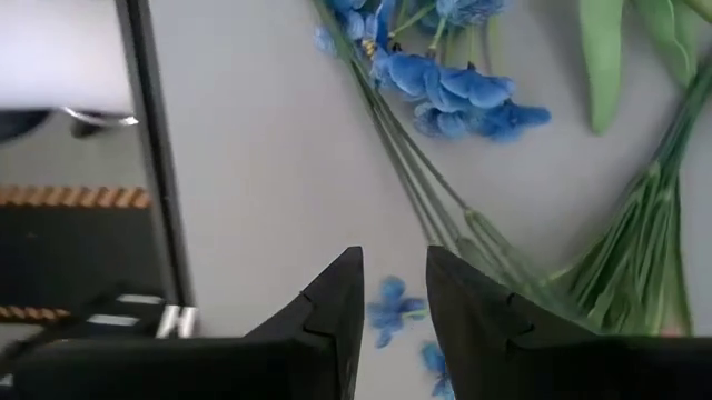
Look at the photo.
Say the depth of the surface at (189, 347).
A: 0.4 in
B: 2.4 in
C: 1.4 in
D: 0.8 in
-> C
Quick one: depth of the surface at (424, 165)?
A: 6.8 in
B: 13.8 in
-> A
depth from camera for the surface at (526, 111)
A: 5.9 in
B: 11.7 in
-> A
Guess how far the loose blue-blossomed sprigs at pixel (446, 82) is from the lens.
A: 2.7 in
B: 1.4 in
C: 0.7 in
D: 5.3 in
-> D
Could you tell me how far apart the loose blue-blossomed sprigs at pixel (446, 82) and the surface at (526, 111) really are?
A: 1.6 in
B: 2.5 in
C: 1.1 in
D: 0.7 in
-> A
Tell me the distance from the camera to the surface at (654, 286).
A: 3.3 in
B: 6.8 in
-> B
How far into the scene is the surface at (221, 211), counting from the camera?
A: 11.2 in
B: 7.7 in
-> B
